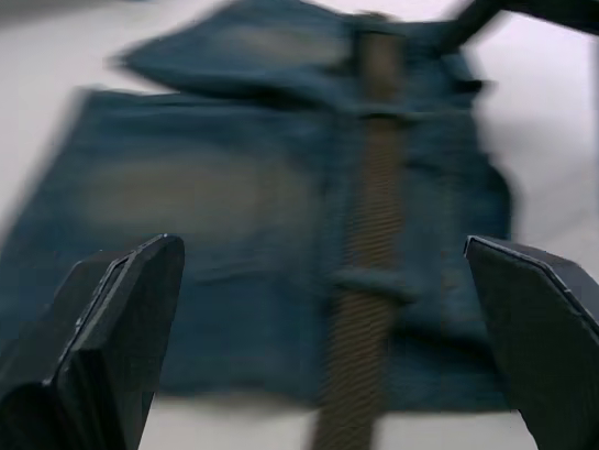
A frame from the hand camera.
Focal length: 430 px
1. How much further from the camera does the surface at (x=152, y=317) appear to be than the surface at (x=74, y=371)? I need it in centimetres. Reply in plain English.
Taking the surface at (x=74, y=371) as the reference, the surface at (x=152, y=317) is farther away by 2.1cm.
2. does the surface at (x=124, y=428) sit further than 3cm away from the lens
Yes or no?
yes
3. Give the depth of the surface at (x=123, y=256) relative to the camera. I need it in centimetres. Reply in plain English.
As far as I can tell, the surface at (x=123, y=256) is 7.5cm from the camera.
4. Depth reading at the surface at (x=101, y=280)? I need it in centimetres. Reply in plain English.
The surface at (x=101, y=280) is at a depth of 6.9cm.
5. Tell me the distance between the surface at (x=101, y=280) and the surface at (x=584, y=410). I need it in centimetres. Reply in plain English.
The surface at (x=584, y=410) lies at a distance from the surface at (x=101, y=280) of about 7.7cm.
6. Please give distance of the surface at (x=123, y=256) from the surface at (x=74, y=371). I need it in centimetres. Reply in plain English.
Between the surface at (x=123, y=256) and the surface at (x=74, y=371), the distance is 2.3cm.
